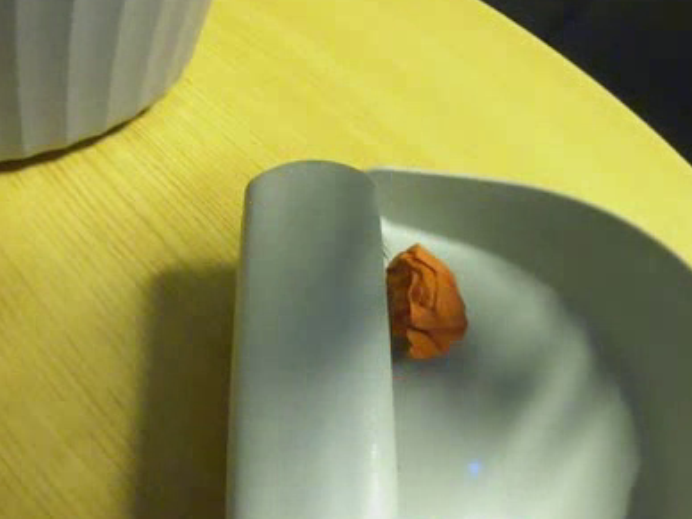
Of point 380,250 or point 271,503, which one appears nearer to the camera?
point 271,503

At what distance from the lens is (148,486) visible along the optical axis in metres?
0.166

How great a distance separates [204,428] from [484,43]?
379 millimetres

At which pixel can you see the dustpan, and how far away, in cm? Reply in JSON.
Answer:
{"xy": [646, 428], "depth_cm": 19.8}

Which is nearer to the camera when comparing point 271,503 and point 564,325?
point 271,503

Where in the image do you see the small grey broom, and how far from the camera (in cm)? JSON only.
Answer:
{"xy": [313, 428], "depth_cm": 11.2}

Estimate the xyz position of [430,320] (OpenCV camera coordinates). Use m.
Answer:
(0.028, 0.022, 0.186)

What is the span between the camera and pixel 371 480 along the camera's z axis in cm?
10.7

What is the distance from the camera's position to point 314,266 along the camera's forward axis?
13.6 cm

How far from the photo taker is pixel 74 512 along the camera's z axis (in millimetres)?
153

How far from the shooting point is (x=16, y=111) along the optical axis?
6.97 inches

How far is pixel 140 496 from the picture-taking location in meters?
0.163

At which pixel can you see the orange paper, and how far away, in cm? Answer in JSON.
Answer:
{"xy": [427, 302], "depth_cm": 18.8}

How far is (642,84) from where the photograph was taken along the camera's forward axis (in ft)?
2.098

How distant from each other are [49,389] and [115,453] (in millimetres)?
35

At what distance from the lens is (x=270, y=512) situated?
10.1 cm

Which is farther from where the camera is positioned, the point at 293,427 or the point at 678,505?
the point at 678,505

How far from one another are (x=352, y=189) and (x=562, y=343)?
115 millimetres

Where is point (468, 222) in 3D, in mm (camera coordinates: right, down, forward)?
(46, -17, 213)

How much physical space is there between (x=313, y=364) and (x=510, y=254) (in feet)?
0.402
